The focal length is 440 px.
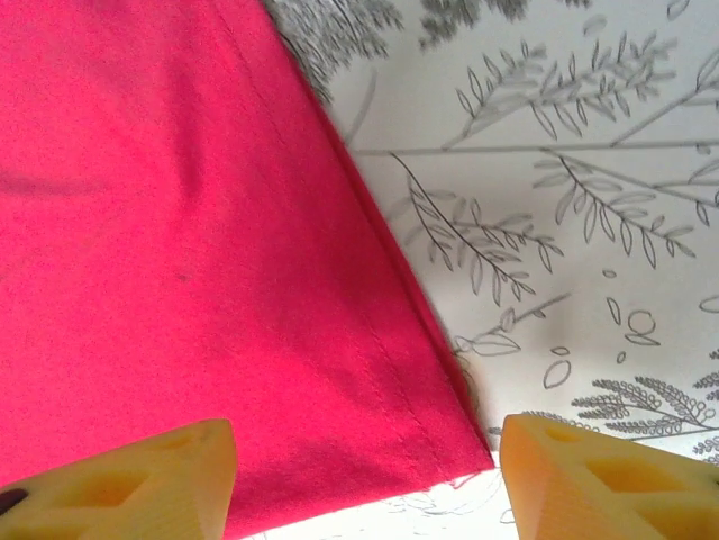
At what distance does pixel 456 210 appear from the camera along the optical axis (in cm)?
11.6

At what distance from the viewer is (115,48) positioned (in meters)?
0.145

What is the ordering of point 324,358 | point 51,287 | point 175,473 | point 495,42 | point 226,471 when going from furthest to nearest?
1. point 51,287
2. point 324,358
3. point 495,42
4. point 226,471
5. point 175,473

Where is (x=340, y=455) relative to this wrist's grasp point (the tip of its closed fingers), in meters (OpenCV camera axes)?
(-0.008, 0.020, 0.037)

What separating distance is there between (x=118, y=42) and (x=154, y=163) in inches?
1.67

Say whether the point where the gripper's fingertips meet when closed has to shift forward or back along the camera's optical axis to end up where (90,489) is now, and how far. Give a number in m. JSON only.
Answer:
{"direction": "back", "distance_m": 0.024}

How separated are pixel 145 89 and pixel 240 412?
4.31 inches

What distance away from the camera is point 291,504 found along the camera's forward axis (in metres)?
0.136

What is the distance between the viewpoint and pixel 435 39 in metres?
0.114

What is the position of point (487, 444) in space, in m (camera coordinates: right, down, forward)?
(0.034, 0.048, 0.119)

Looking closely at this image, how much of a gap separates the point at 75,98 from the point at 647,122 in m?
0.176

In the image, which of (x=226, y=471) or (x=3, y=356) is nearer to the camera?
(x=226, y=471)

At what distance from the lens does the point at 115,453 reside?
7.4 cm

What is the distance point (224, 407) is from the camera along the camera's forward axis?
0.142 metres

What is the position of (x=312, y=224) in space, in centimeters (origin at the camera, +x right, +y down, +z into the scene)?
(-1.5, -1.3, 12.8)

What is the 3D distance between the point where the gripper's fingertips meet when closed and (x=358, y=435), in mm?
37

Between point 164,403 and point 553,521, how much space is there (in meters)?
0.128

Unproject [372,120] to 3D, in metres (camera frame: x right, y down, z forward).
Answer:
(0.003, -0.041, 0.121)

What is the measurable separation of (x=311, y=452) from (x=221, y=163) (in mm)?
93

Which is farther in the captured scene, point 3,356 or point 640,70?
point 3,356

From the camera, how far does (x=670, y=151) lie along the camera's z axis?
10.1 cm

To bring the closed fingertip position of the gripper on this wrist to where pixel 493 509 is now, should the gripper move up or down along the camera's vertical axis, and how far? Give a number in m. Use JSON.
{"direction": "down", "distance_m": 0.031}

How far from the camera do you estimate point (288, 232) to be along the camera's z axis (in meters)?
0.130

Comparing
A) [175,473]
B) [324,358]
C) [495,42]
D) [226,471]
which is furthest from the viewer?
[324,358]

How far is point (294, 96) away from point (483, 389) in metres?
0.098

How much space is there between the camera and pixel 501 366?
0.116 m

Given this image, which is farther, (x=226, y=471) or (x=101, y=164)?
(x=101, y=164)
